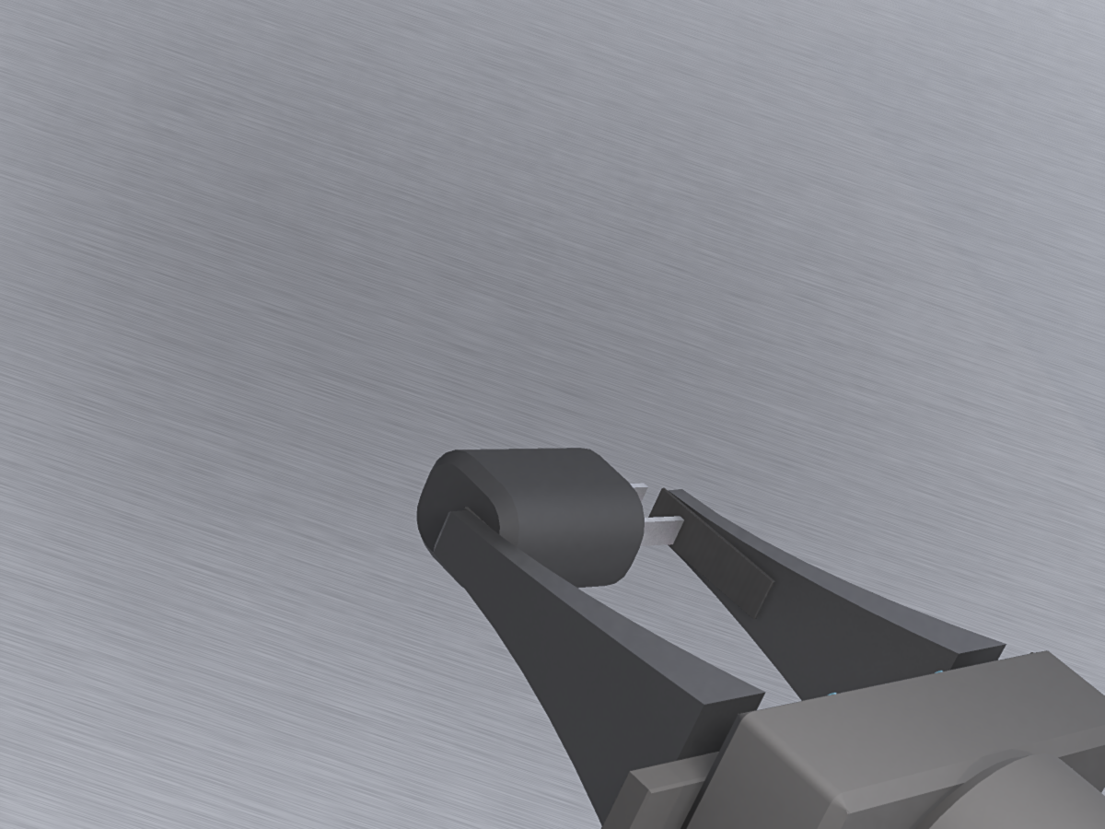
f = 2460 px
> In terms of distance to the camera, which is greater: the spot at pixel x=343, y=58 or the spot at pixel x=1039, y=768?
the spot at pixel x=343, y=58
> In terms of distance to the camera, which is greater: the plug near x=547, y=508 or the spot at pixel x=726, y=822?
the plug near x=547, y=508
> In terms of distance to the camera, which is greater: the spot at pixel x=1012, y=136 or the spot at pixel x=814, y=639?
the spot at pixel x=1012, y=136
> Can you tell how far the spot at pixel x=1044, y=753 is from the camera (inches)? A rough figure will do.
~17 inches
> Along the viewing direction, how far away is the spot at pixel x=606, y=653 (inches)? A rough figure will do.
~18 inches
